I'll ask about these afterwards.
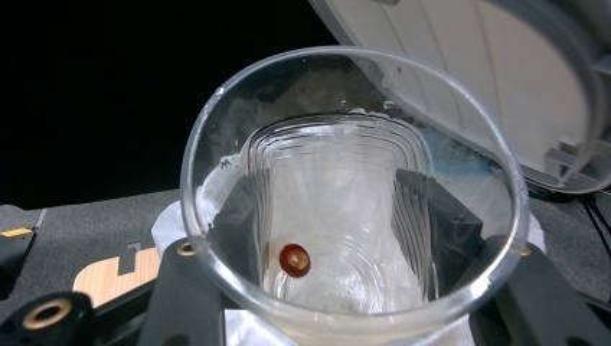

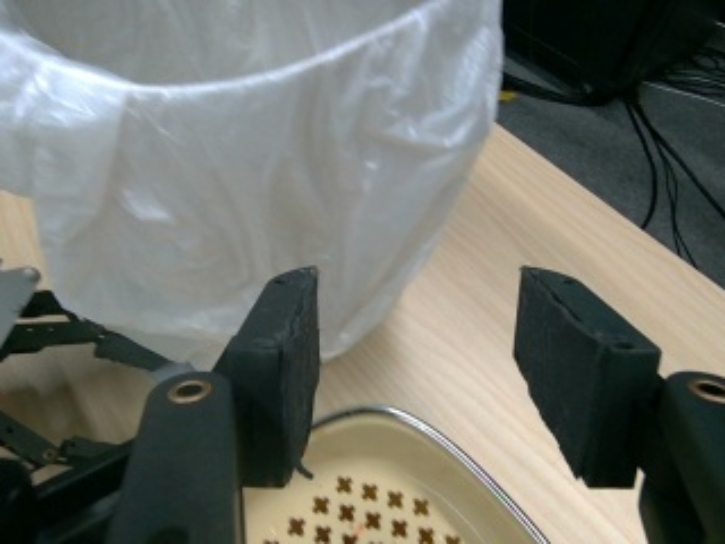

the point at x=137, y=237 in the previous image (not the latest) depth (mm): 1262
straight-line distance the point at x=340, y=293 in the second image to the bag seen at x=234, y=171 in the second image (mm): 97
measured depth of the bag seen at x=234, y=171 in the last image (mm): 167
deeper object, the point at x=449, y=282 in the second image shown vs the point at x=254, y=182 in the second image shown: point at x=449, y=282 in the second image shown
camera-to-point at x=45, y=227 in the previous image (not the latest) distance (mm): 1297
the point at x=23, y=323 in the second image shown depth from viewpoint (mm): 293
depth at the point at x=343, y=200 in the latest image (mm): 206
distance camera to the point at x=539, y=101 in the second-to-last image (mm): 160
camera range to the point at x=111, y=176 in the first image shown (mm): 1135
